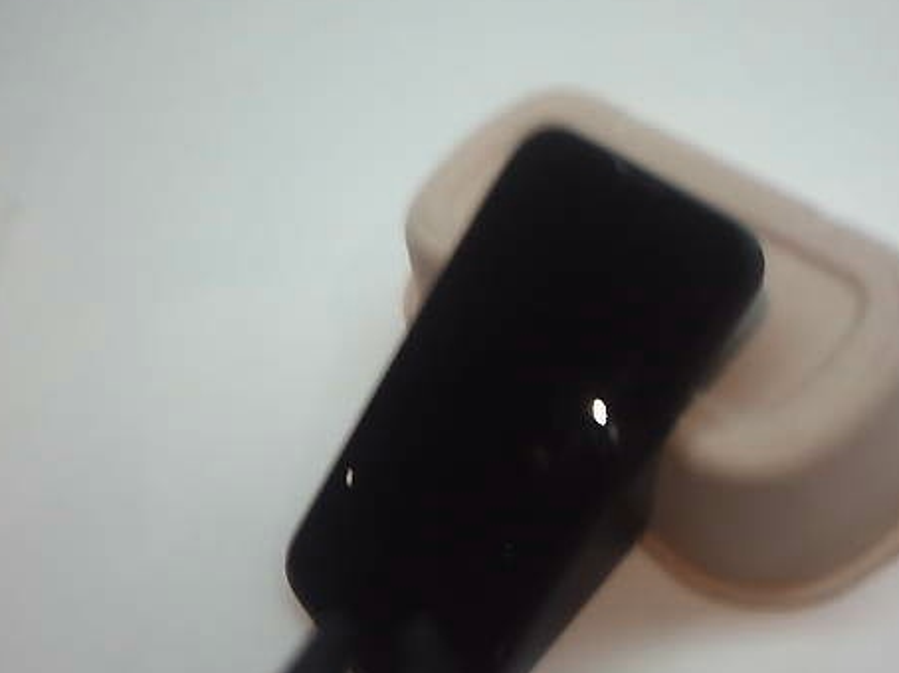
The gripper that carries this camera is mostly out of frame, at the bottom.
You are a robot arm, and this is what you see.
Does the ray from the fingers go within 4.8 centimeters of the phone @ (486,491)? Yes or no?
No
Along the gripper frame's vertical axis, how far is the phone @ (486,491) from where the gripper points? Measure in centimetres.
down: 8.6
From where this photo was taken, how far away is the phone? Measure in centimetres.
23.8
